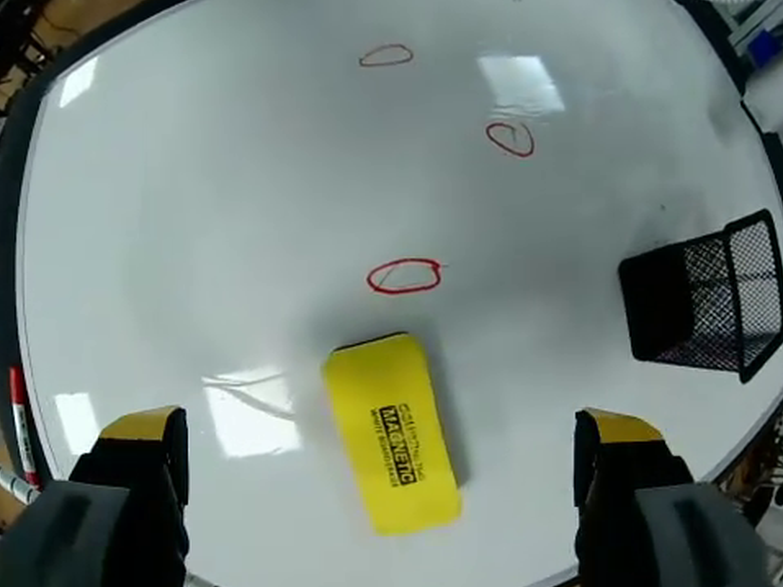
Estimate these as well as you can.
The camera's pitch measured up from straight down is 4°.
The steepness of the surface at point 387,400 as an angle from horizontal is 2°.
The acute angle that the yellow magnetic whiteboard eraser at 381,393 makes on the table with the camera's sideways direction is 75°.
